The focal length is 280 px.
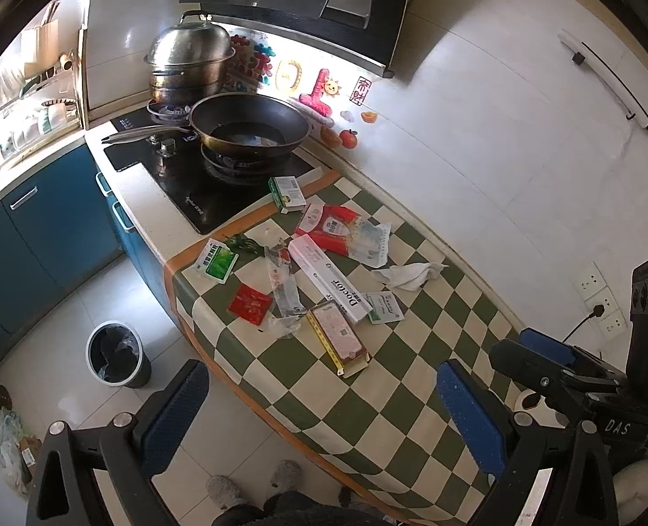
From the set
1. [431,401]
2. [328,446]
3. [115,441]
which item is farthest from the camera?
[431,401]

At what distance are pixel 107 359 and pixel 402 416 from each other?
41.74 inches

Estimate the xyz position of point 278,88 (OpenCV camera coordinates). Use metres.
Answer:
(-0.148, -0.589, 0.771)

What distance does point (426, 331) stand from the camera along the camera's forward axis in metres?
0.57

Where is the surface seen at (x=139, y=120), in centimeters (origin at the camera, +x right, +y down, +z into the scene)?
(-63.3, -50.9, 69.4)

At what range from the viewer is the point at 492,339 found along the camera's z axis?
62.9 centimetres

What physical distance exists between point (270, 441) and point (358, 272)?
87.2 cm

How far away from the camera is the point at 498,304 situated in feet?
2.25

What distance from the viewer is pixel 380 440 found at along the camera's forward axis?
40.3 centimetres

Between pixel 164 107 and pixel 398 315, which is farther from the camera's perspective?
pixel 164 107

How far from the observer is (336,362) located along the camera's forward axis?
462 millimetres

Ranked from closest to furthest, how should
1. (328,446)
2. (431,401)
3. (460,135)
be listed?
1. (328,446)
2. (431,401)
3. (460,135)

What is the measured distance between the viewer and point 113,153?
582mm

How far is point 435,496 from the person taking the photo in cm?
35.3

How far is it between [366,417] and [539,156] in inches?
25.95

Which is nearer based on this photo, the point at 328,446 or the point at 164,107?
the point at 328,446

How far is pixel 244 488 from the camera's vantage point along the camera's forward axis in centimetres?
79.9

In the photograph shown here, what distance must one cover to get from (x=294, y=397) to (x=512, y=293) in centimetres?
65.2

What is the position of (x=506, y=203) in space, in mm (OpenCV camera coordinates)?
(445, -153, 550)

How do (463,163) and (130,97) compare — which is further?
(130,97)

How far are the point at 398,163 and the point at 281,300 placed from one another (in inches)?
18.96

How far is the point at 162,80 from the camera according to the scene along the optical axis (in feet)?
1.93

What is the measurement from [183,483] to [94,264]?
111.3 centimetres
